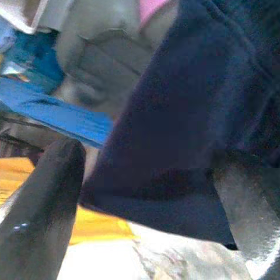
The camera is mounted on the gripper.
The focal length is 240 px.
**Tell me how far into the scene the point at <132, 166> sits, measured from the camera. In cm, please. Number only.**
9.4

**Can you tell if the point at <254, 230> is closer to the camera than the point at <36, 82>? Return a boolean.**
True

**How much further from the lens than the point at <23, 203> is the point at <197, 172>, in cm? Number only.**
4.4

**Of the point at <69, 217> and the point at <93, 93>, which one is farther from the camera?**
point at <93, 93>

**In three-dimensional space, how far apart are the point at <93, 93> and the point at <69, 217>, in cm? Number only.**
104.0

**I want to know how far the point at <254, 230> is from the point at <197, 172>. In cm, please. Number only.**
3.6

